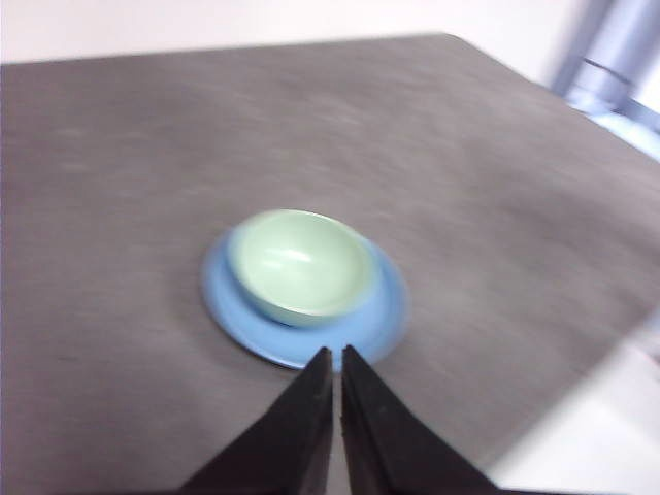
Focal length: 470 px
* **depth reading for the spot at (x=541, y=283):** 592 mm
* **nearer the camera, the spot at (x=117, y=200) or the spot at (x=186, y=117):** the spot at (x=117, y=200)
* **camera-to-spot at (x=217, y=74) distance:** 798 mm
